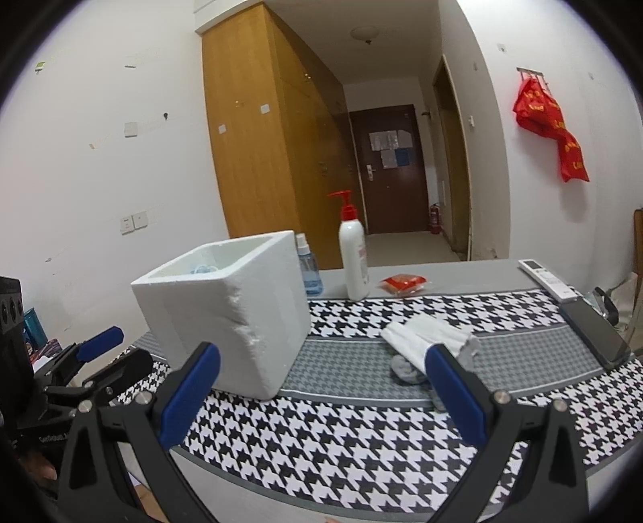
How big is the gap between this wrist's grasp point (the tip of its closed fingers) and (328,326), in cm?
26.6

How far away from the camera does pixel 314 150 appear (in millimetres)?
1830

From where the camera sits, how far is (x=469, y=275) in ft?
1.48

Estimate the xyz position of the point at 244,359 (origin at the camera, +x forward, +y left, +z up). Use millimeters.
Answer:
(234, 80, -88)

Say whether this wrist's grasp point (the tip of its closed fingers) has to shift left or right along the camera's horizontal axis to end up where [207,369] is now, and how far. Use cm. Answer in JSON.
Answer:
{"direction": "left", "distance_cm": 5.1}

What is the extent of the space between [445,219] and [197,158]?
2.96 m

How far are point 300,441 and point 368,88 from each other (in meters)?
4.23

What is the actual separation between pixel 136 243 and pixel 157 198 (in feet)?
0.95

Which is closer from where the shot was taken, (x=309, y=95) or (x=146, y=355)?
(x=146, y=355)

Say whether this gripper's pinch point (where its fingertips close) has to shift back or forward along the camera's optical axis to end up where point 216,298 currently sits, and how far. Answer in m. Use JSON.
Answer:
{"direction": "forward", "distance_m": 0.081}

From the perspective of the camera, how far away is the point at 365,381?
0.27 m

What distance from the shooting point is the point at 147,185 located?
103.5cm

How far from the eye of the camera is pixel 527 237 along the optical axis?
101.0cm

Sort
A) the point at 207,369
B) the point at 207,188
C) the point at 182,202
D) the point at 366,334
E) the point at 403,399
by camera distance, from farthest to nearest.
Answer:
the point at 207,188
the point at 182,202
the point at 366,334
the point at 403,399
the point at 207,369

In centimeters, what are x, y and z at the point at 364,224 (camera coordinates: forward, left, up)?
(381.8, -66.7, 77.9)

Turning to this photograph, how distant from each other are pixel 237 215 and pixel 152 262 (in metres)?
0.72

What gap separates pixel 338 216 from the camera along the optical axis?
2411 millimetres

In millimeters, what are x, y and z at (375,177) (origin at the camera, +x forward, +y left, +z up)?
(3575, -838, 1506)

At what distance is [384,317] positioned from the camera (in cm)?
38.7

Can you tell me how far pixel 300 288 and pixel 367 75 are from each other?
151.39 inches

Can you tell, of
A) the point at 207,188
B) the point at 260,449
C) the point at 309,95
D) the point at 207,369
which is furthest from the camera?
the point at 309,95

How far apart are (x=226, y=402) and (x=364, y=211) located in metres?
3.83

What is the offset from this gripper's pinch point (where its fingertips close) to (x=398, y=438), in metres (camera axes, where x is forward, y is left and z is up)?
(0.055, -0.070, -0.117)

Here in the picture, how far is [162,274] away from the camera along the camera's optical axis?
289 mm

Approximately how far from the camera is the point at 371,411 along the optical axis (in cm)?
22.3

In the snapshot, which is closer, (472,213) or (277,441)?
(277,441)

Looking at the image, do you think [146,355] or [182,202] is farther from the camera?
[182,202]
